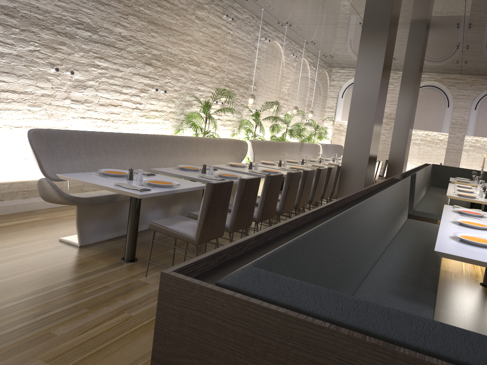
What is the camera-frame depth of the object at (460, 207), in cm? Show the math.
Edges: (453, 206), (481, 211)
Real size across the line of sight ≈ 31.8 cm
Size in pixels = √((481 - 453)² + (211 - 206)²) = 28 px
Focal length ≈ 420 px
Distance from the camera = focal length · real size / size in pixels = 420 · 31.8 / 28 = 477.0 cm
